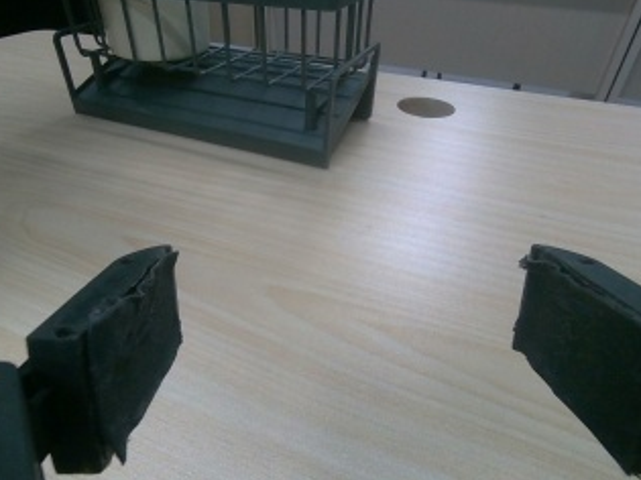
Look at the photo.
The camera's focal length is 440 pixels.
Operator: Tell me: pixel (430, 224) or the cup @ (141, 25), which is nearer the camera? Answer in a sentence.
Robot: Of pixel (430, 224) and the cup @ (141, 25), the shallower in depth is pixel (430, 224).
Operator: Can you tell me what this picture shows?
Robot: Two dark gripper fingers are open over a light wood-grain tabletop, with a dark wire rack holding a pale cup-like object at the back.
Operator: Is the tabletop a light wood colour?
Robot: Yes, light wood
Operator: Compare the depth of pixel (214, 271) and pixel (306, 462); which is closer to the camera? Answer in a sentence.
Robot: For pixel (214, 271) versus pixel (306, 462), closer to the camera is pixel (306, 462).
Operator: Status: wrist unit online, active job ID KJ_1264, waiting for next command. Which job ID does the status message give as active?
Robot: The active job ID is KJ_1264.
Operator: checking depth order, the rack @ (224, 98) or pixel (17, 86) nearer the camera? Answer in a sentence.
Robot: The rack @ (224, 98) and pixel (17, 86) differ in depth, and the closer of them is the rack @ (224, 98).
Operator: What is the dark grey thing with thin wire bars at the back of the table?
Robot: A dish rack
